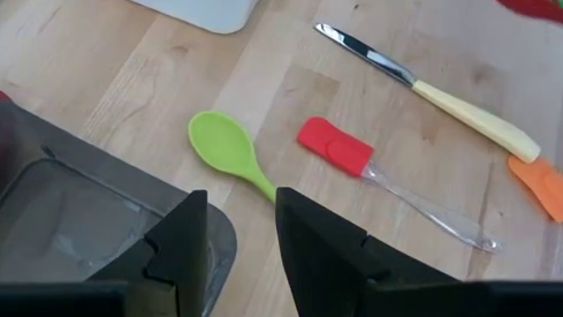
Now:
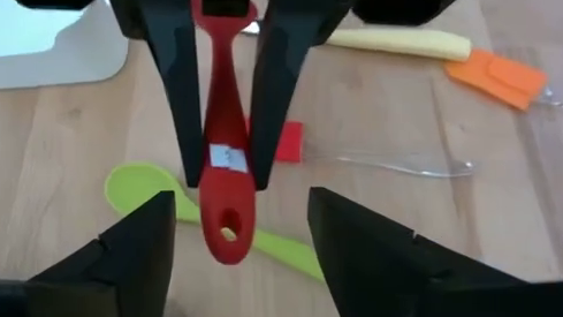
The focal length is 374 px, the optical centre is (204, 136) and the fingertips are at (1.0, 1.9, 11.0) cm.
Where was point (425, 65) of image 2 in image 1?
[492, 149]
